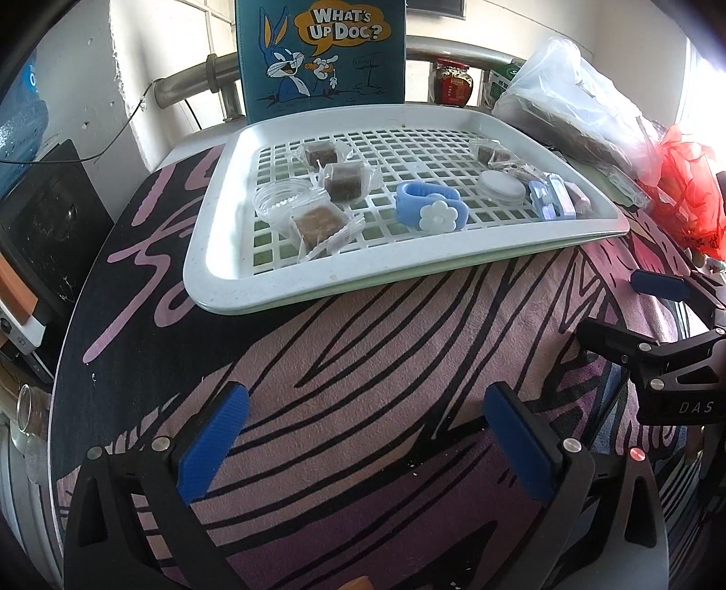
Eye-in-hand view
the tray at column 218, row 253 depth estimate	12.3 centimeters
the surface at column 337, row 335 to the tray at column 218, row 253 straight line	7.2 centimeters
the surface at column 597, row 227 z-depth	13.1 centimeters
more remote of the surface at column 272, row 110 and the surface at column 365, row 530	the surface at column 272, row 110
viewer distance to the surface at column 149, row 433	9.5 centimeters
